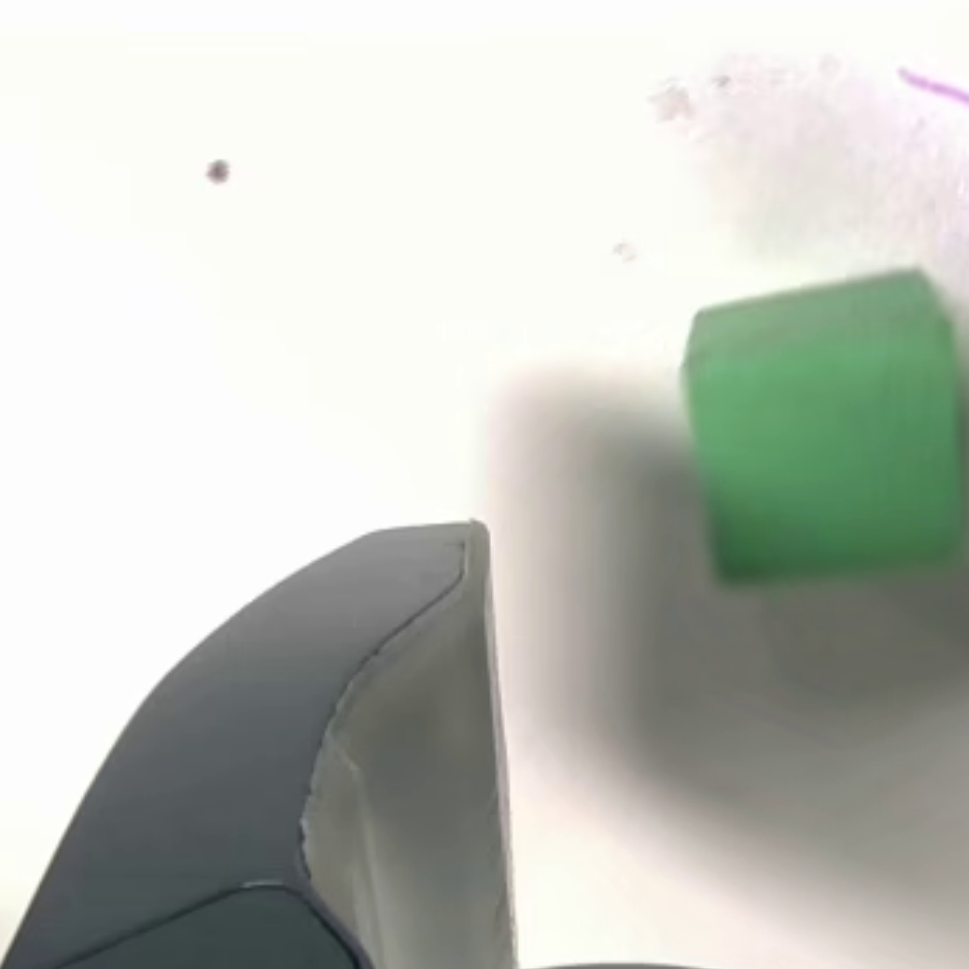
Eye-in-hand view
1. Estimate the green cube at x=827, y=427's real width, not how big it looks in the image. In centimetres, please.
4.0
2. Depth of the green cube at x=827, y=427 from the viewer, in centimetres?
16.9
